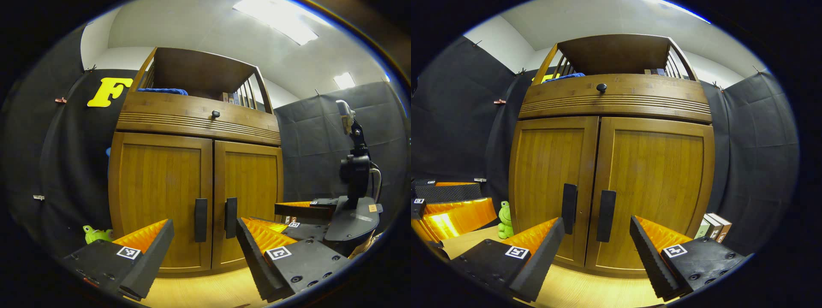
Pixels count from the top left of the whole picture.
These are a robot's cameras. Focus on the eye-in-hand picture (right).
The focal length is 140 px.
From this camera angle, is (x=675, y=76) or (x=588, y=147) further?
(x=675, y=76)

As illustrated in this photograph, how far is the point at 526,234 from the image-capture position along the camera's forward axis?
8.5 centimetres

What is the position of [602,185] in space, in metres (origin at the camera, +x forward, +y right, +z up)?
(0.300, -0.030, -0.082)

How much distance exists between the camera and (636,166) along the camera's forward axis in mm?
297

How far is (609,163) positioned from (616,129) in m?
0.091

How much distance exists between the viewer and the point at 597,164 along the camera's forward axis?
0.308 m

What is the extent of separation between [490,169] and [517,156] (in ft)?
2.219

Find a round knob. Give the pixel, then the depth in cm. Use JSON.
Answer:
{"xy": [601, 88], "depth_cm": 31.0}

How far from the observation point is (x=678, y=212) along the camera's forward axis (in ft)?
0.889

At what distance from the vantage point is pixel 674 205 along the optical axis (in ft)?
0.901

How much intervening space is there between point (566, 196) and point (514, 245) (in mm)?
209

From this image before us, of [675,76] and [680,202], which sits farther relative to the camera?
[675,76]

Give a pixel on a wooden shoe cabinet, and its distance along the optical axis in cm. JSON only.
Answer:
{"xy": [616, 98], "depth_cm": 32.3}

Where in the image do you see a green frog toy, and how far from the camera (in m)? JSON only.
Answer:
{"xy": [505, 220], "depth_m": 0.391}

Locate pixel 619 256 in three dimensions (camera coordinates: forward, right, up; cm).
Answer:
(27.7, 2.3, -31.4)

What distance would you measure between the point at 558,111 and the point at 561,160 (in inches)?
6.03

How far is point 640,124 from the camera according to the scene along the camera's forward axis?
1.002 feet

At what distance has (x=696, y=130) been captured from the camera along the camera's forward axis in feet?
0.937

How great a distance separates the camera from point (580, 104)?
0.330 metres

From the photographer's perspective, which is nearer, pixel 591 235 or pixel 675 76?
pixel 591 235
